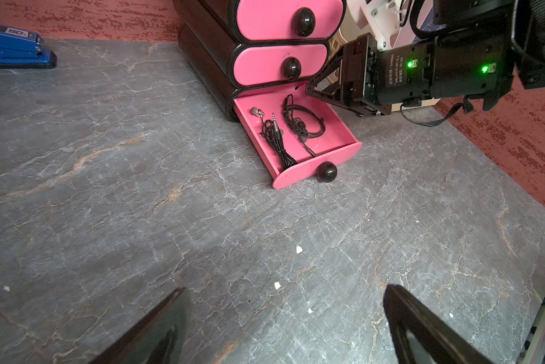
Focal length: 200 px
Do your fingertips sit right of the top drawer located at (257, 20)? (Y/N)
Y
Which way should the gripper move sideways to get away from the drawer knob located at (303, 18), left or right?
left
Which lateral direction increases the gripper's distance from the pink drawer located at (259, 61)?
right
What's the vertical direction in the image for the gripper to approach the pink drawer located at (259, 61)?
up
